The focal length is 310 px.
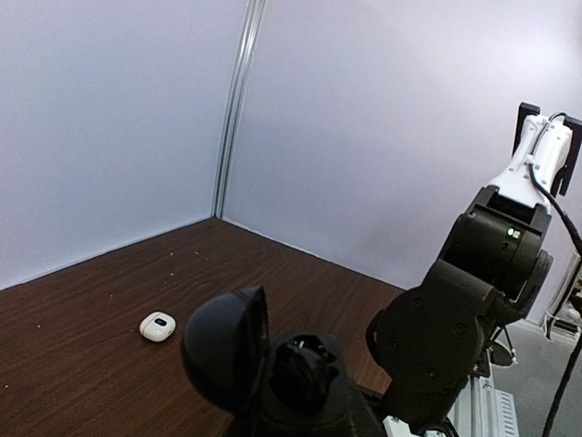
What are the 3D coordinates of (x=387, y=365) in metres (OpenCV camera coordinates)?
(0.053, 0.080, 0.151)

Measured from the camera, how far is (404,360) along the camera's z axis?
147 millimetres

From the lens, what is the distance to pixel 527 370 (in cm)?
44.0

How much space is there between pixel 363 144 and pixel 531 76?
46.2 cm

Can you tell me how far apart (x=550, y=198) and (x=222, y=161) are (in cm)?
85.9

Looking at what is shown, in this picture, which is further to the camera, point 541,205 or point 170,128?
point 170,128

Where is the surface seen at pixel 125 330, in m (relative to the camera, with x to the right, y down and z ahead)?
(-0.250, 0.165, 0.402)

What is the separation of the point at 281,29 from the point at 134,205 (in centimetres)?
62.4

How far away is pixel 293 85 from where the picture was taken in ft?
2.642

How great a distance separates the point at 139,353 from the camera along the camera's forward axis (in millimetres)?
369

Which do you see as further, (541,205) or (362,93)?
(362,93)

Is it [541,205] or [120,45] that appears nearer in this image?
[541,205]

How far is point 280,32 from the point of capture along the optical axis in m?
0.791

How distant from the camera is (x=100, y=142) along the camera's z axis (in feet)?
1.780

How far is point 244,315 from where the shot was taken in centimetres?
7.4

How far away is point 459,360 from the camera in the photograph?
0.428ft

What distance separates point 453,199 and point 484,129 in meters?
0.186
